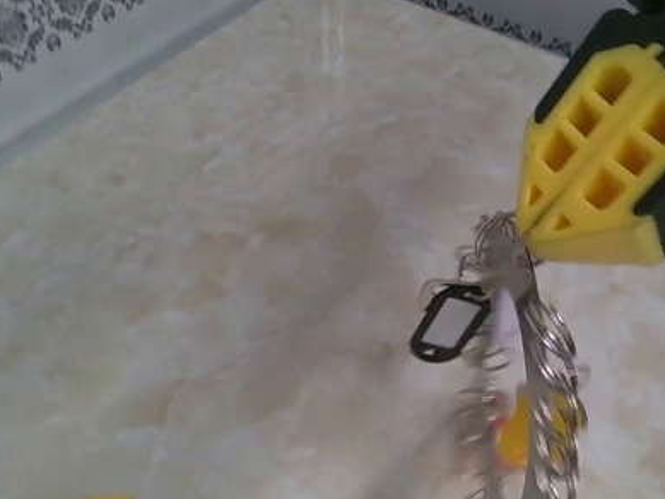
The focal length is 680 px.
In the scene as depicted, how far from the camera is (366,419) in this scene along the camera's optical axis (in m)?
0.393

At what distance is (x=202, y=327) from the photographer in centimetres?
44.2

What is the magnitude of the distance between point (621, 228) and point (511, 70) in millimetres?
494

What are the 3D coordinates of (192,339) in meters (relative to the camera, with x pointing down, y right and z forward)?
(0.058, -0.089, 0.435)

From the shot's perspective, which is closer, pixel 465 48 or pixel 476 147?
pixel 476 147

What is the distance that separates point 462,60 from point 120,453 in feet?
1.523

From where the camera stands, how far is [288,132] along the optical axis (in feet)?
1.885

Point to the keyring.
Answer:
(535, 440)

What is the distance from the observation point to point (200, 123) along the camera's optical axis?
0.585 m

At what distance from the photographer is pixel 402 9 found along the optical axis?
0.711 metres

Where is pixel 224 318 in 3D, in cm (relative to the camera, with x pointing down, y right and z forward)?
(4.6, -7.0, 44.6)

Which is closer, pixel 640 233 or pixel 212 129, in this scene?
pixel 640 233

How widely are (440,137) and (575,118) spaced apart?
37.9cm

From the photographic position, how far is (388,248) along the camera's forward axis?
19.08 inches

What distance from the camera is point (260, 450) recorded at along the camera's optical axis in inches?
15.04

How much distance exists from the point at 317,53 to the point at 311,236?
0.787 ft

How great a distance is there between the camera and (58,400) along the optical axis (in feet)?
1.338

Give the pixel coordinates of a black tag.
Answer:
(447, 325)

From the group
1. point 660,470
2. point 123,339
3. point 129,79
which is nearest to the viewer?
point 660,470
